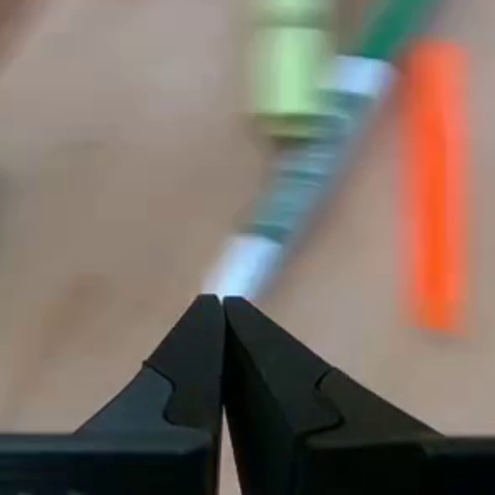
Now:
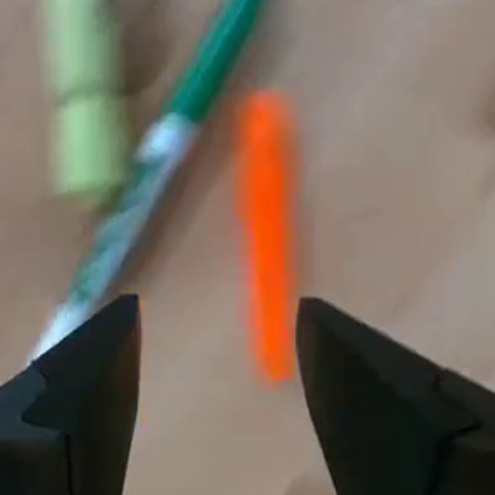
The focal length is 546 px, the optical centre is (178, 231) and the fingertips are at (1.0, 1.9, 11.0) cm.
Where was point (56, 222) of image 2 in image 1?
[240, 150]
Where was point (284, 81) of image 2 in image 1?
[461, 34]
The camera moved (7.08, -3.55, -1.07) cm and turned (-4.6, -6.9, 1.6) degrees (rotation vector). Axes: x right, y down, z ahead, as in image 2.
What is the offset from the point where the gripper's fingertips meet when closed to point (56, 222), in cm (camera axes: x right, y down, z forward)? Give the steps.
Match in image 1: (240, 150)
Lens distortion: small
Corrected for the turn = (240, 150) rotated by (4.6, 6.9, -1.6) degrees = (306, 100)
Disparity in x = 306 - 56 = 250 px
Pixels from centre = 306 - 178 = 128 px
Depth = (focal length * move right - pixels from centre * move ahead) / disparity = (546 * 7.08 - 128 * (-1.07)) / 250 = (3865.68 - (-136.96)) / 250 = 4002.64 / 250 = 16.0 cm
Right of the camera = (x - centre x) * depth / focal length = (56 - 178) * 16.0 / 546 = -3.6 cm
Down from the camera = (y - centre y) * depth / focal length = (222 - 231) * 16.0 / 546 = -0.3 cm
Offset = (right, down, depth) - fingertips = (-3.6, -0.3, 16.0) - (1.0, 1.9, 11.0) = (-4.6, -2.2, 5.0) cm
Would the fingertips close on that exact spot? no
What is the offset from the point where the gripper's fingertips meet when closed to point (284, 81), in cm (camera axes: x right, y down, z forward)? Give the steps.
Match in image 1: (461, 34)
Lens distortion: small
Corrected for the turn = (461, 34) rotated by (4.6, 6.9, -1.6) degrees = (556, -44)
Disparity in x = 556 - 284 = 272 px
Pixels from centre = 556 - 178 = 378 px
Depth = (focal length * move right - pixels from centre * move ahead) / disparity = (546 * 7.08 - 378 * (-1.07)) / 272 = (3865.68 - (-404.46)) / 272 = 4270.14 / 272 = 15.7 cm
Right of the camera = (x - centre x) * depth / focal length = (284 - 178) * 15.7 / 546 = 3.0 cm
Down from the camera = (y - centre y) * depth / focal length = (81 - 231) * 15.7 / 546 = -4.3 cm
Offset = (right, down, depth) - fingertips = (3.0, -4.3, 15.7) - (1.0, 1.9, 11.0) = (2.0, -6.2, 4.7) cm
Would the fingertips close on that exact spot? no
